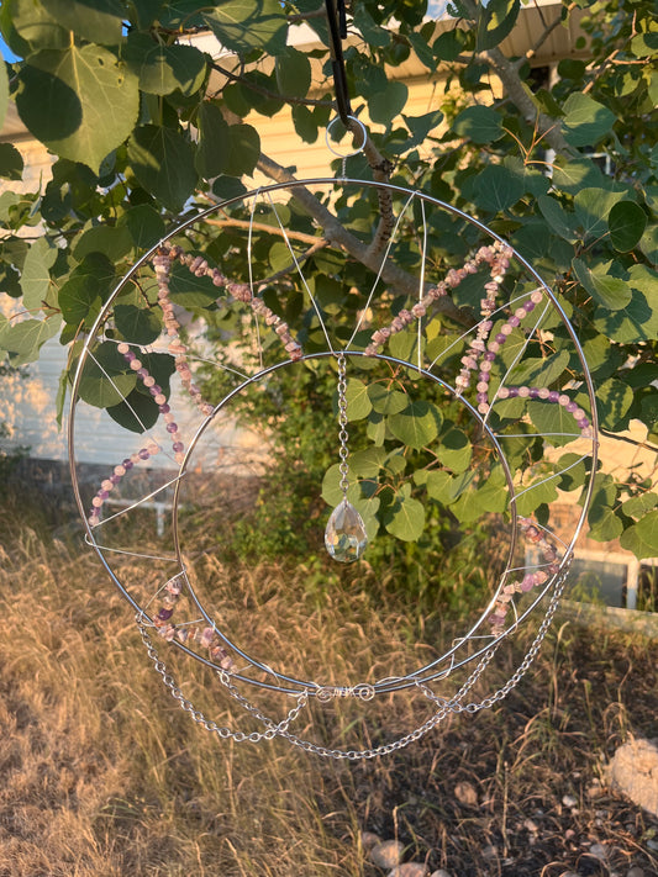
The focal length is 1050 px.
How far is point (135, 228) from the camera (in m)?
0.584
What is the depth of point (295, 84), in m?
0.590
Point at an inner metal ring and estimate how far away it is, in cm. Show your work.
Pixel: (383, 683)
Endpoints: (257, 376), (424, 680)
Apparent span = √((424 - 257)² + (680 - 376)²) = 347 px
Real span ≈ 21.2 cm
Depth = focal length × real span / apparent span = 1050 × 21.2 / 347 = 64.1 cm
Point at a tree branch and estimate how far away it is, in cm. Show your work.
Pixel: (353, 242)
Endpoints: (259, 163), (469, 323)
Apparent span = √((469 - 259)² + (323 - 163)²) = 264 px
Real span ≈ 18.4 cm
Depth = focal length × real span / apparent span = 1050 × 18.4 / 264 = 73.2 cm
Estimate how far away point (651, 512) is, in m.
0.694
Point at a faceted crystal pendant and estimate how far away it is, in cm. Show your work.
Pixel: (346, 533)
Endpoints: (345, 500), (347, 563)
Apparent span = √((347 - 345)² + (563 - 500)²) = 63 px
Real span ≈ 3.5 cm
Depth = focal length × real span / apparent span = 1050 × 3.5 / 63 = 58.3 cm
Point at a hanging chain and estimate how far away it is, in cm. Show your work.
Pixel: (374, 751)
Endpoints: (193, 718), (526, 670)
Apparent span = √((526 - 193)² + (718 - 670)²) = 336 px
Real span ≈ 19.0 cm
Depth = focal length × real span / apparent span = 1050 × 19.0 / 336 = 59.4 cm
